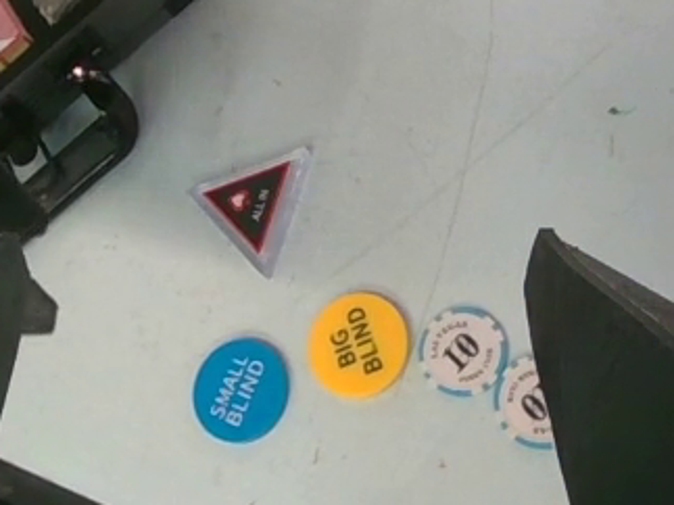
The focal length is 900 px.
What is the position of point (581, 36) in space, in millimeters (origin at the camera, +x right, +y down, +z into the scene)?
(122, -109, 450)

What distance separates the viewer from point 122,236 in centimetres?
50.9

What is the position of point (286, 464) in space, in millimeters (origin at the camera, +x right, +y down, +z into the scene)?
(-24, 98, 434)

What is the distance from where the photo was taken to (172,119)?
0.523m

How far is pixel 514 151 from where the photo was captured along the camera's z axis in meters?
0.444

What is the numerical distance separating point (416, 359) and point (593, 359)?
30.8cm

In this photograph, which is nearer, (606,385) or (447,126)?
(606,385)

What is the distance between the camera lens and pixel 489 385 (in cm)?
41.2

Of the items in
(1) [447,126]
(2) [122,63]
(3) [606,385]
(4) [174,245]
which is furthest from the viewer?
(2) [122,63]

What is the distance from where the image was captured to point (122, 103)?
513 mm

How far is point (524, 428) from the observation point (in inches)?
15.77

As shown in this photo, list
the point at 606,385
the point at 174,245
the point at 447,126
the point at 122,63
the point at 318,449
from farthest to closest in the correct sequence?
the point at 122,63, the point at 174,245, the point at 447,126, the point at 318,449, the point at 606,385

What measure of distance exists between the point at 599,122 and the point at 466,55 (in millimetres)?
79

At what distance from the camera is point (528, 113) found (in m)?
0.447

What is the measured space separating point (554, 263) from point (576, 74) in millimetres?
333

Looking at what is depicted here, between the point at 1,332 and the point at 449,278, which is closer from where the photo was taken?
the point at 1,332

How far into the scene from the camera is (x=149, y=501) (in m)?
0.452

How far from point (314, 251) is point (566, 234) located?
12.5cm

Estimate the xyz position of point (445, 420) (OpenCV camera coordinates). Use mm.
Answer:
(47, 73, 414)

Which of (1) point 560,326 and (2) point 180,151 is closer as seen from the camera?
(1) point 560,326

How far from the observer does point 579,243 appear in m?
0.419

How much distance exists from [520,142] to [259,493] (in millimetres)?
209

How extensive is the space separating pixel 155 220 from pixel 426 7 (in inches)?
7.56
